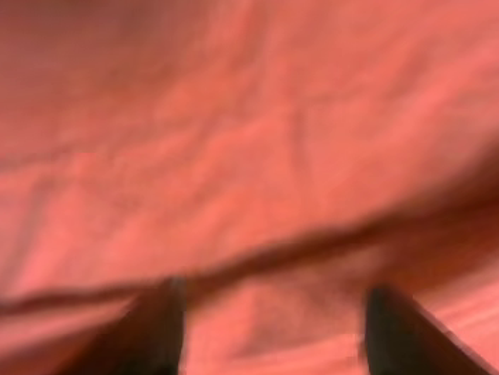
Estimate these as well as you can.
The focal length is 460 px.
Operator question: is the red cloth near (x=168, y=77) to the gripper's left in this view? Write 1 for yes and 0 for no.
1
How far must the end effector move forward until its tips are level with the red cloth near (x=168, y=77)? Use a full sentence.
In the gripper's forward direction, the gap from the tips to the red cloth near (x=168, y=77) measures 10.5 centimetres.
